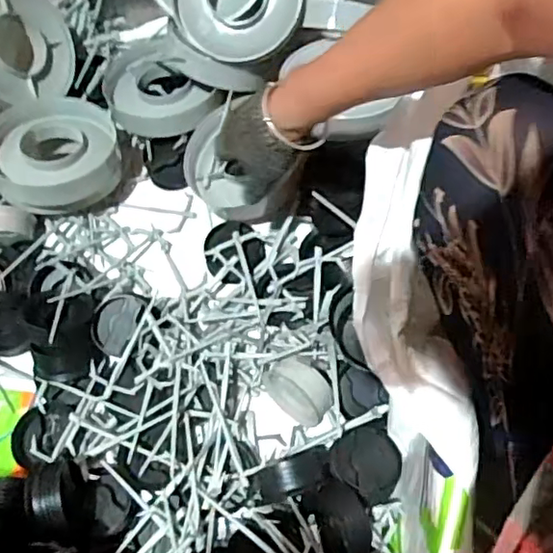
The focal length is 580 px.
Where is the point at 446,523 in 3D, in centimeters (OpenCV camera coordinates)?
(12.8, 18.5, 43.1)

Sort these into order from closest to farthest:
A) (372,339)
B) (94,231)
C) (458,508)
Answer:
(458,508) → (372,339) → (94,231)

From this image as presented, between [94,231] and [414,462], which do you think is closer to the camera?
[414,462]

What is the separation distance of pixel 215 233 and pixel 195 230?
52 millimetres

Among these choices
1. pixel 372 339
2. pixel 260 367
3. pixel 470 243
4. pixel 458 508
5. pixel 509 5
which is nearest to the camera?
pixel 509 5

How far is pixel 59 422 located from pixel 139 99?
0.410m

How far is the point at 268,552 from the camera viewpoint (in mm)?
521

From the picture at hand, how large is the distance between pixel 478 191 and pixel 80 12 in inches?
28.08

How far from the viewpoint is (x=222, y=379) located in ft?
1.970

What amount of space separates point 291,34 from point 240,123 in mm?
250

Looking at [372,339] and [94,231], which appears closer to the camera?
[372,339]

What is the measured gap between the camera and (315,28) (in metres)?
0.722

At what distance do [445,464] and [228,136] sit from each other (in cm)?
35.2

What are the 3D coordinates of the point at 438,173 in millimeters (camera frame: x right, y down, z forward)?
(105, -66, 379)

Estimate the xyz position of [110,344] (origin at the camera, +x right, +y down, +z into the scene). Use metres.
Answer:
(-0.186, 0.076, 0.645)

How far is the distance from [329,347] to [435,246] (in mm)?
252

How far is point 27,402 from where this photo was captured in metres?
0.660

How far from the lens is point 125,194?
77.7cm

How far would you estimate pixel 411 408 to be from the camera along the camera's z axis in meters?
0.450

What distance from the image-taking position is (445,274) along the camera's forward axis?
39.4 cm

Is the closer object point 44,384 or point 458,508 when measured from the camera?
point 458,508

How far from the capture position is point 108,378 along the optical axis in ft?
2.106

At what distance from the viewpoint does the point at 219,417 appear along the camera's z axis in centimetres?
59.1
